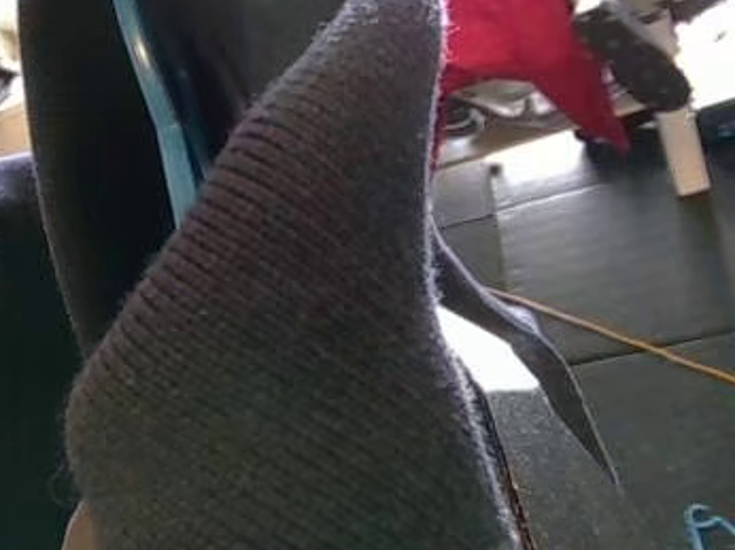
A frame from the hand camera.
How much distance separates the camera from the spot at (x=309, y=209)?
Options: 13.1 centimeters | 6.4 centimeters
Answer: 6.4 centimeters
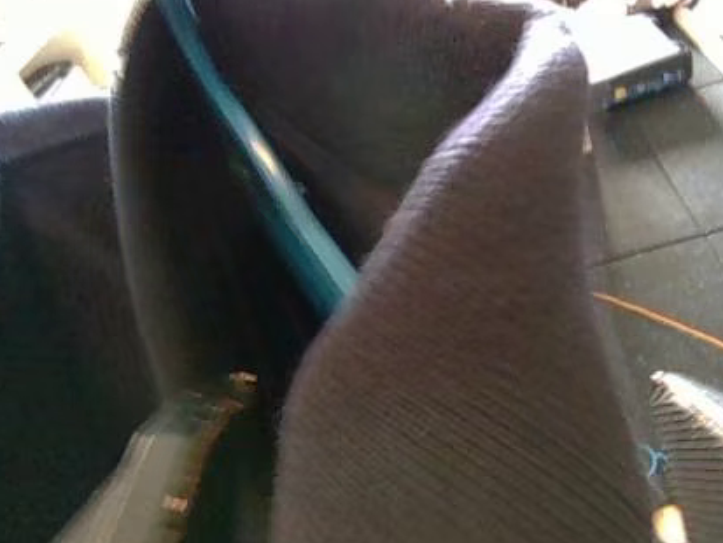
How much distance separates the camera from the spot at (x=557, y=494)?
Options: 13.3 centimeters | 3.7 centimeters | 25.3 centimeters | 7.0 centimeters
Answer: 7.0 centimeters
